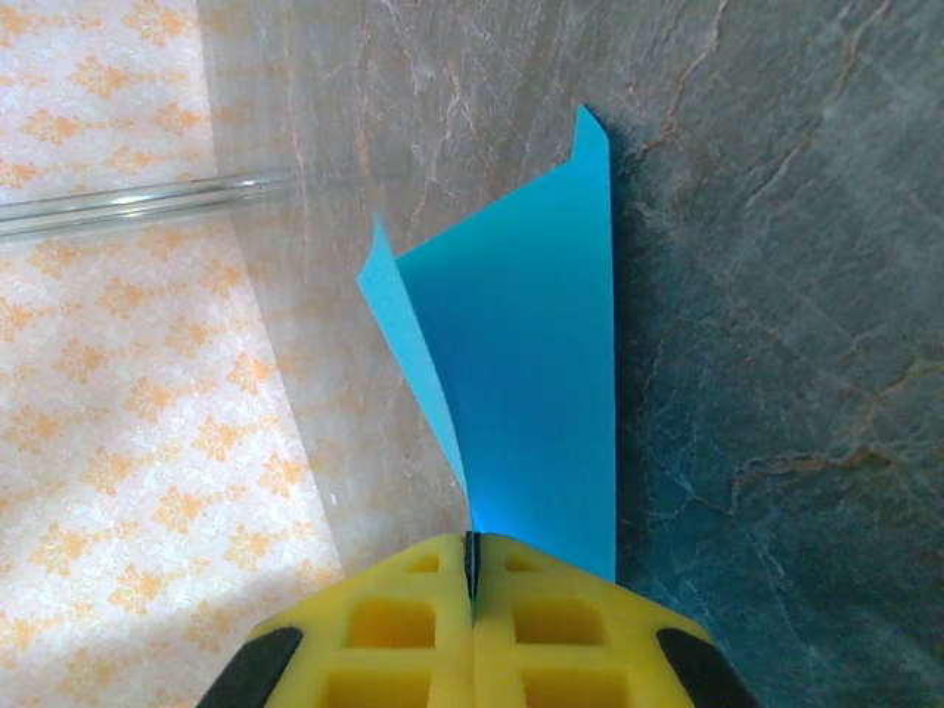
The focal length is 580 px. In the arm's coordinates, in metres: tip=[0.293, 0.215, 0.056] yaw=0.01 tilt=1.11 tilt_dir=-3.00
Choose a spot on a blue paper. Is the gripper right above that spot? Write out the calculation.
Blue paper: pixel (496, 313)
Spot straight below the gripper: (672, 481)
Gap right in the image ≈ -0.032 m
Gap up in the image ≈ 0.026 m
Image right, in the arm's axes = (cos(yaw), sin(yaw)) = (cos(0.01), sin(0.01)) = (1.000, 0.010)
Image up, in the arm's axes = (-sin(yaw), cos(yaw)) = (-0.010, 1.000)
Move = gap right × image right + gap up × image up = -0.032 × (1.000, 0.010) + 0.026 × (-0.010, 1.000) = (-0.032, 0.026) m
New position = tip + move = (0.293, 0.215) + (-0.032, 0.026) = (0.261, 0.241) m
Distance to move = √((-0.032)² + 0.026²) = 0.041 m
Lined up (within 0.02 m)? 0.041 ≥ 0.02, so no
